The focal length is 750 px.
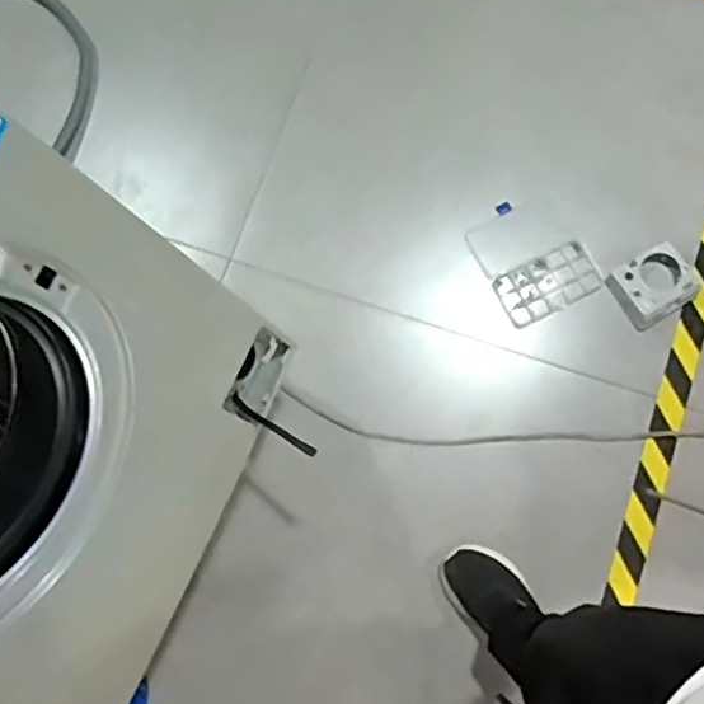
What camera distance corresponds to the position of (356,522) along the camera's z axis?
1224 mm

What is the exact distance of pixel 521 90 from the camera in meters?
1.45

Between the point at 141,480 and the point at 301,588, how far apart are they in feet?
1.30

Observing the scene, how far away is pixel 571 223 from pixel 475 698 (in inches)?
31.68

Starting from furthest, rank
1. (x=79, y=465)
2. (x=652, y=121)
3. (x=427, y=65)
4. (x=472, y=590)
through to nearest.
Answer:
(x=427, y=65), (x=652, y=121), (x=472, y=590), (x=79, y=465)

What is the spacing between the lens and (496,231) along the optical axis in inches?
52.26

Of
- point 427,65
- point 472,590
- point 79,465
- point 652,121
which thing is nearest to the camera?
point 79,465

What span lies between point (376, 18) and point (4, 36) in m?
0.73

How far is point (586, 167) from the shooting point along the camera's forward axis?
136.9cm

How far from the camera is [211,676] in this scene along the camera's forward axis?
46.37 inches

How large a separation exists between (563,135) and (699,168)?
241 mm

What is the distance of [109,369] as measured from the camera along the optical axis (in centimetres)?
81.6

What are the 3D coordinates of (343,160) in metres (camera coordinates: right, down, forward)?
(-0.016, -0.361, 1.419)

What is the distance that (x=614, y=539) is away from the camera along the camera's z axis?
1200 mm

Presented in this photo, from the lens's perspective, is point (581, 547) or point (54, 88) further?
point (54, 88)

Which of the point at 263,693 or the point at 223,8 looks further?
the point at 223,8

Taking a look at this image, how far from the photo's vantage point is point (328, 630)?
46.99 inches

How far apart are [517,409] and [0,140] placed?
941 millimetres

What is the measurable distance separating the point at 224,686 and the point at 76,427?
1.896 feet

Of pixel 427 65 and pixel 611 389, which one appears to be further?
pixel 427 65

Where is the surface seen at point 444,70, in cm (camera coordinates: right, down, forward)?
(18.8, -57.4, 153.2)

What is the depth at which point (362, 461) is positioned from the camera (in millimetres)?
1237

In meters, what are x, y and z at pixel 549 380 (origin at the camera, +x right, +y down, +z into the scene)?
(0.334, 0.048, 1.271)
